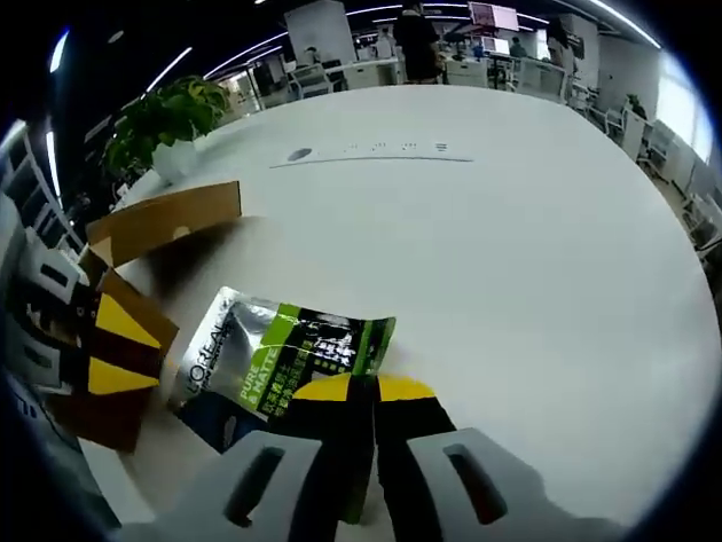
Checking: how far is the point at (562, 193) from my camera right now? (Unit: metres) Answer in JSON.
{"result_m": 0.185}
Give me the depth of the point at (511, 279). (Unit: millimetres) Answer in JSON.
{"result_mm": 143}
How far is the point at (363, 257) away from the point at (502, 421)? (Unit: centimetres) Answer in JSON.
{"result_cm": 14.5}
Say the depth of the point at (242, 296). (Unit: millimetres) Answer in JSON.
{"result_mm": 180}
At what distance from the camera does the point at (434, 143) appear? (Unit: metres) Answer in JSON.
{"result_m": 0.283}
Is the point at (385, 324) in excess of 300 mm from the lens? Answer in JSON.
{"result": false}
